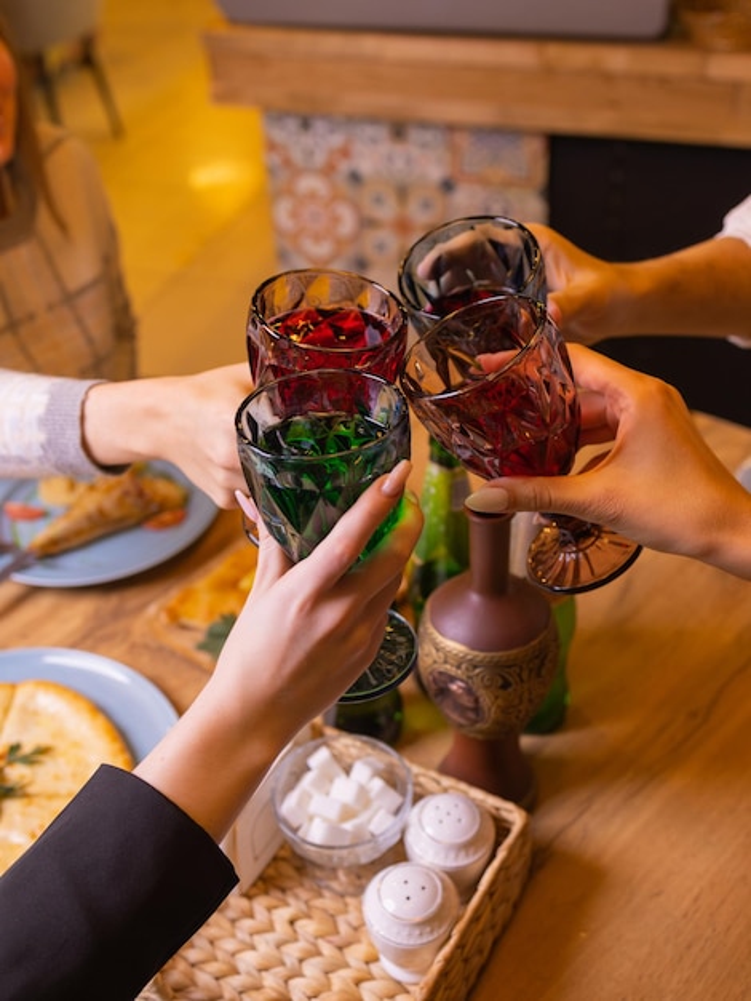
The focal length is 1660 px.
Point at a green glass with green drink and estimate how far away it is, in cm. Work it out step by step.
Location: (325, 472)
Opposite edges: (302, 373), (379, 693)
Span in the image = √((379 − 302)² + (693 − 373)²) = 329 px
Actual span ≈ 16.8 cm
Depth = focal length × actual span ÷ span in the image = 1660 × 16.8 ÷ 329 = 84.8 cm
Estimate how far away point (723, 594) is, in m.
1.203
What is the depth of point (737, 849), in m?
1.018
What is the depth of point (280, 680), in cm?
84.2
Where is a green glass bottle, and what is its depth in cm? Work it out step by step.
Location: (440, 528)
Opposite edges: (417, 621), (449, 453)
Span in the image = √((449 − 417)² + (621 − 453)²) = 171 px
Actual span ≈ 11.8 cm
Depth = focal length × actual span ÷ span in the image = 1660 × 11.8 ÷ 171 = 114.5 cm
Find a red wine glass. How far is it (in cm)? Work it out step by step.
Location: (513, 422)
Opposite edges: (459, 311), (596, 586)
Span in the image = √((596 − 459)² + (586 − 311)²) = 307 px
Actual span ≈ 16.7 cm
Depth = focal length × actual span ÷ span in the image = 1660 × 16.7 ÷ 307 = 90.3 cm
